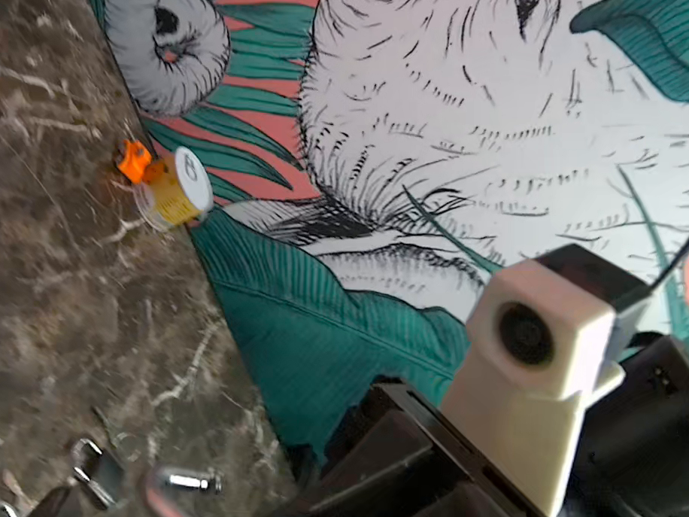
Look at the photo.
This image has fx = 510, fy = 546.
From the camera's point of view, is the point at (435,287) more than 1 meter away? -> no
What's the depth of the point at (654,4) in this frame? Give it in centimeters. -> approx. 59.7 centimeters
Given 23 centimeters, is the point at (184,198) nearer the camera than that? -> no
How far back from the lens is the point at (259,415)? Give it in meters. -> approx. 0.663 meters
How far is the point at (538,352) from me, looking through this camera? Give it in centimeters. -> approx. 17.4 centimeters
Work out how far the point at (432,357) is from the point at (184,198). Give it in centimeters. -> approx. 39.2 centimeters
